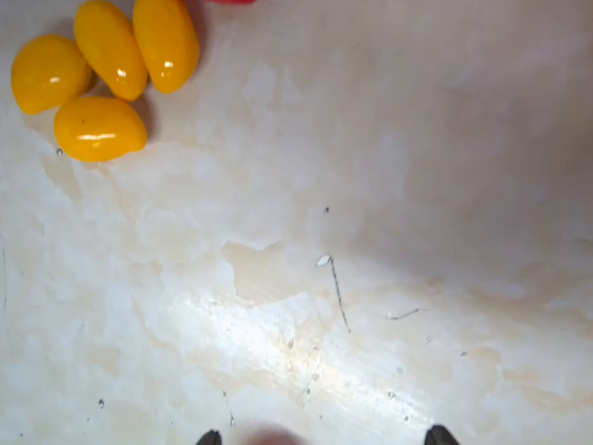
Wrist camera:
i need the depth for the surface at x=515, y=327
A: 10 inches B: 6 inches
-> B
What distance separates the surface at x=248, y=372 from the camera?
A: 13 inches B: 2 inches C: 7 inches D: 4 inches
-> C
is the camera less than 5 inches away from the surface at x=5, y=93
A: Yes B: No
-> B
